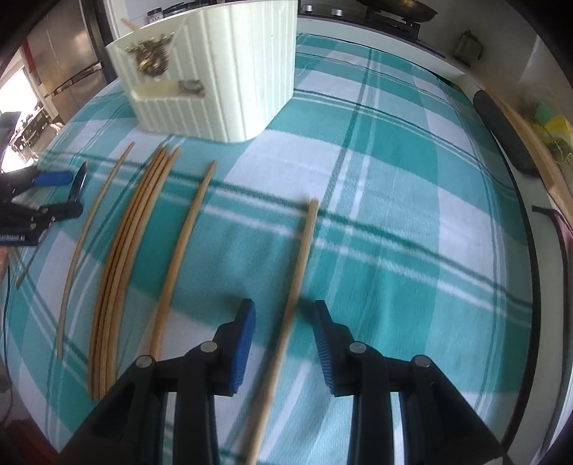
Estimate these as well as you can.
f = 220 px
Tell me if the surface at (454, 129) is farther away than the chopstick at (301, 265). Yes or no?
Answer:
Yes
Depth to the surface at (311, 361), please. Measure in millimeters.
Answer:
About 114 mm
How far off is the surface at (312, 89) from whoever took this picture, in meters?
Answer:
About 0.227 m
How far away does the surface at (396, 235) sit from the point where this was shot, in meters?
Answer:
About 0.146 m
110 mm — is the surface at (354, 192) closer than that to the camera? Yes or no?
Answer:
No
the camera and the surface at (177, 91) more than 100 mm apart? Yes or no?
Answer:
Yes
